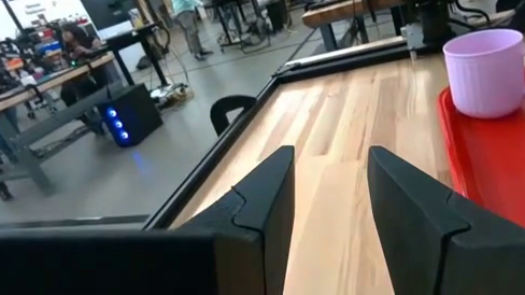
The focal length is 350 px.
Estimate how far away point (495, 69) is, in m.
0.43
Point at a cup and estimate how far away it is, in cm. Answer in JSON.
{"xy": [485, 54], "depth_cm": 42.6}
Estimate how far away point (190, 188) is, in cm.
50.2
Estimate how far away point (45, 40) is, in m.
3.58
